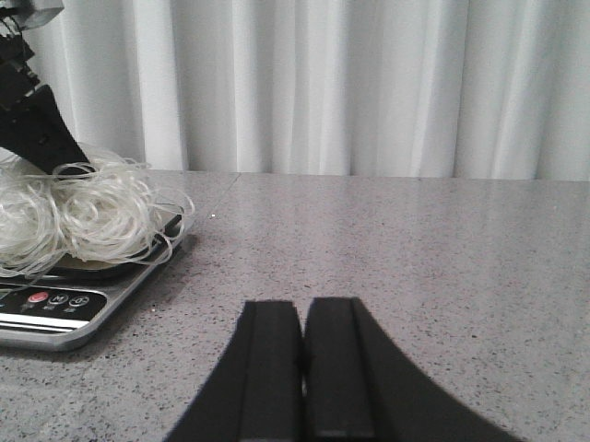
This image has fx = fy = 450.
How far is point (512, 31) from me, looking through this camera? Estimated at 62.5cm.
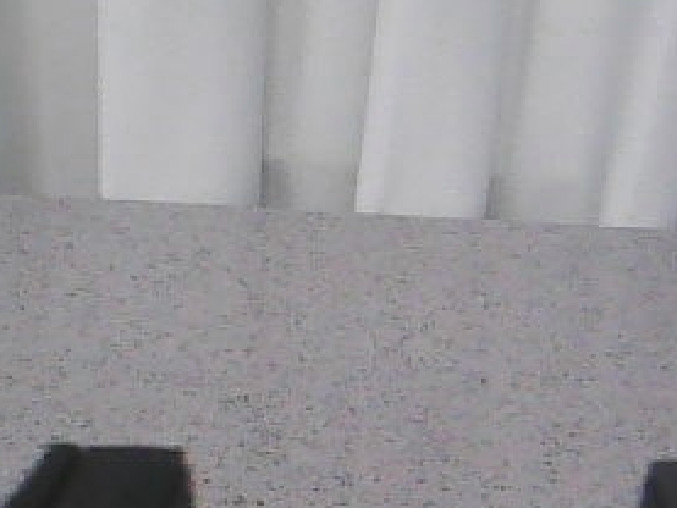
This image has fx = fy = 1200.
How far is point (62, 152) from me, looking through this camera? Estimated at 71.0cm.
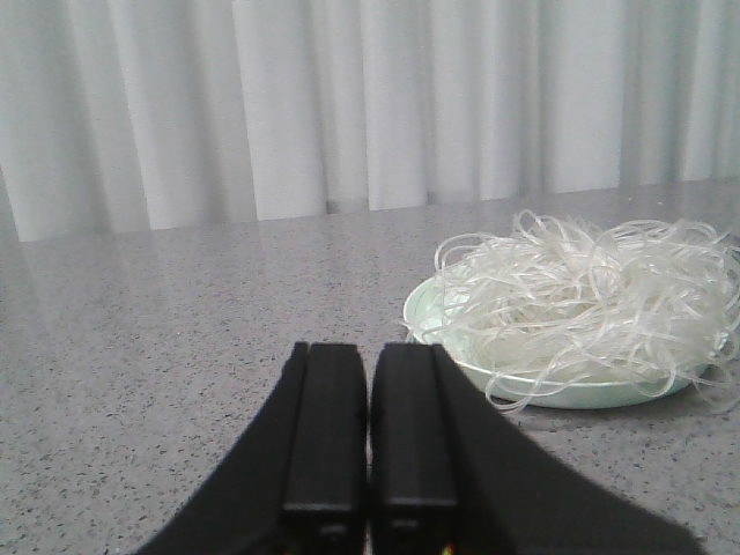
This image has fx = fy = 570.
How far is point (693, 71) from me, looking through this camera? Estimated at 69.7cm.
